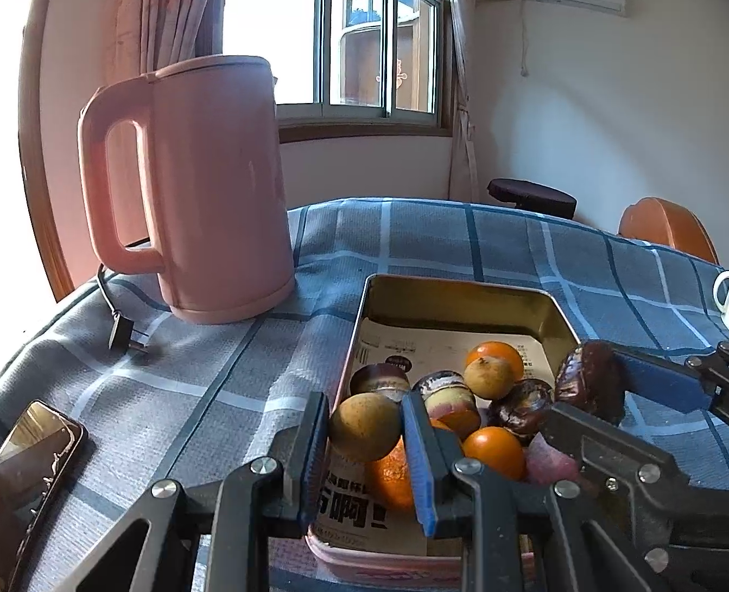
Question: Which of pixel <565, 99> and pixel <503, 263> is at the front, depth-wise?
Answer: pixel <503, 263>

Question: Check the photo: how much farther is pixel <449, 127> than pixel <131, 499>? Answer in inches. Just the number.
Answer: 79.9

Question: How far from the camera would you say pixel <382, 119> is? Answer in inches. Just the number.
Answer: 64.6

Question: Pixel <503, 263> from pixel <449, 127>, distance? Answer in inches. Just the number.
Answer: 86.8

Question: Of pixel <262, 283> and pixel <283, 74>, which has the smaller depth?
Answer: pixel <262, 283>

